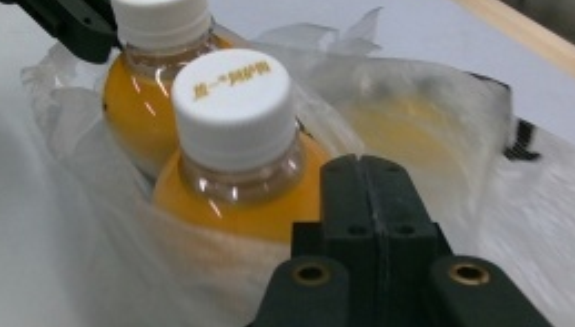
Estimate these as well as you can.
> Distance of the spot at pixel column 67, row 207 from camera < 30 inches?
yes
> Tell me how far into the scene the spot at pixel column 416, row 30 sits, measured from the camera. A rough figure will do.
17 inches
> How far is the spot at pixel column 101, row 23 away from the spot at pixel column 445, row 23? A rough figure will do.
13 inches
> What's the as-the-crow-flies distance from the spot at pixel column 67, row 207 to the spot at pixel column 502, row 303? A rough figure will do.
12 inches
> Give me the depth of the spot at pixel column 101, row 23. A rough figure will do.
8 inches
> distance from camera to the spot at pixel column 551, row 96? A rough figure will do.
14 inches
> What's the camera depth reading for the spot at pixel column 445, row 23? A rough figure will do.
17 inches
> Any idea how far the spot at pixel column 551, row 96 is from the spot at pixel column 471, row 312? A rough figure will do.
14 inches
